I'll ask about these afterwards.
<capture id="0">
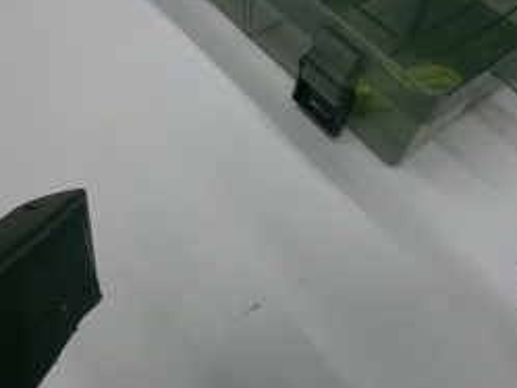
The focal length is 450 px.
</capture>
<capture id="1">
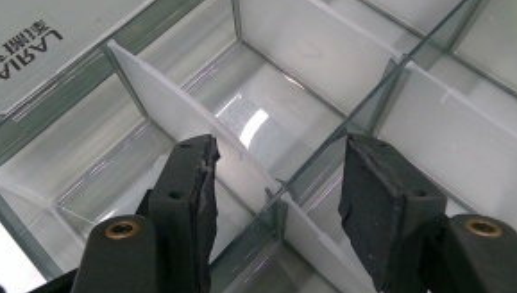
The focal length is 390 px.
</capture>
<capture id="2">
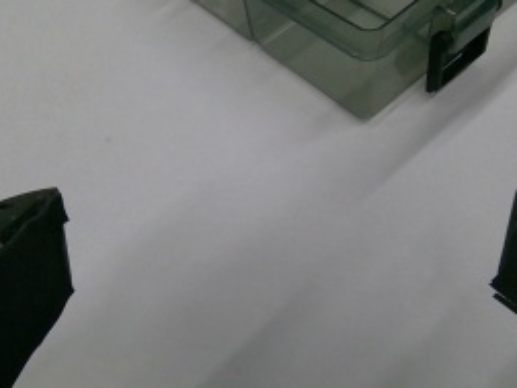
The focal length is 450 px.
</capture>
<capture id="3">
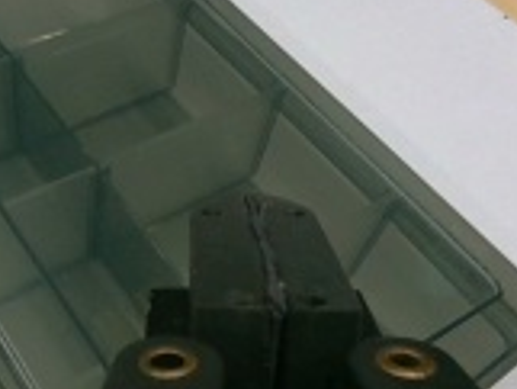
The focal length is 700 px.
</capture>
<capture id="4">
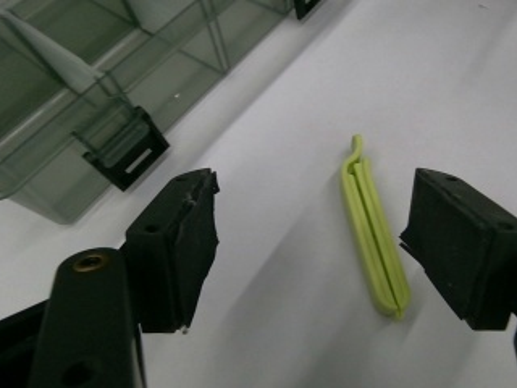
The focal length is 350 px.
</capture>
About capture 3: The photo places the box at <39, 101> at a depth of 7.7 inches.
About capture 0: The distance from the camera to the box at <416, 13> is 7.8 inches.
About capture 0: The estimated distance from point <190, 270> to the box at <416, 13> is 5.9 inches.
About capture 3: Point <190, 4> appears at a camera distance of 9.1 inches.
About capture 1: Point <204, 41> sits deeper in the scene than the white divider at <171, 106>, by 2.0 inches.
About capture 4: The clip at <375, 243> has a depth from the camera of 4.5 inches.
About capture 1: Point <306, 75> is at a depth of 5.6 inches.
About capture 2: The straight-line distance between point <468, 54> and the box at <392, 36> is 1.8 inches.
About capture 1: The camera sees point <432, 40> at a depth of 4.5 inches.
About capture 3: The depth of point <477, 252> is 7.4 inches.
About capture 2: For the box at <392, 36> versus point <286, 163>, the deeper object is point <286, 163>.
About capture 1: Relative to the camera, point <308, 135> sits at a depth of 5.5 inches.
